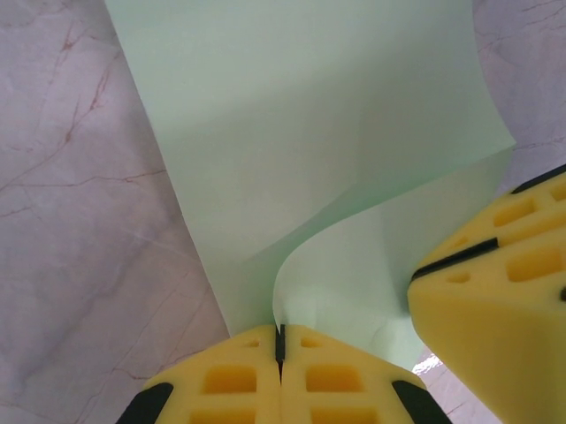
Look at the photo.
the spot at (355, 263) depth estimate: 9.4 centimetres
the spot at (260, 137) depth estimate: 8.5 centimetres
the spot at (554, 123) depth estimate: 11.7 centimetres
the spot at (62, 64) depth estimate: 7.0 centimetres
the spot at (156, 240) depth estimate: 8.1 centimetres
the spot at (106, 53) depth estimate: 7.2 centimetres
